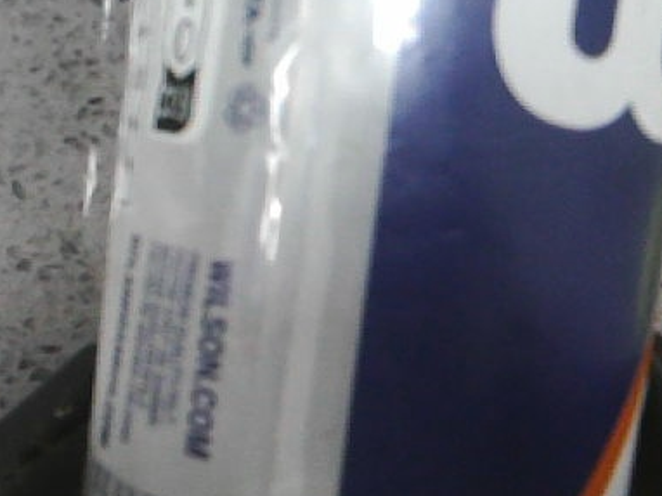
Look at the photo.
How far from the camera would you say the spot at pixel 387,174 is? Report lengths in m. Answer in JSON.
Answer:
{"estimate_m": 0.069}
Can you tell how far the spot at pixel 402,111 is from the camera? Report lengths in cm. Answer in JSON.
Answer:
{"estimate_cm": 6.8}
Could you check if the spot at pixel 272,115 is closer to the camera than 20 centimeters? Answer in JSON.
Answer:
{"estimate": true}
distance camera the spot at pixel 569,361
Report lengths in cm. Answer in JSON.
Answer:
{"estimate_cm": 7.7}
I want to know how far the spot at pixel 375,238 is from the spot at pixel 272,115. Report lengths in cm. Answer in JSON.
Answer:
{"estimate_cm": 1.3}
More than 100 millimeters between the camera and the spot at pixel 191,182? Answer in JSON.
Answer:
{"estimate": false}
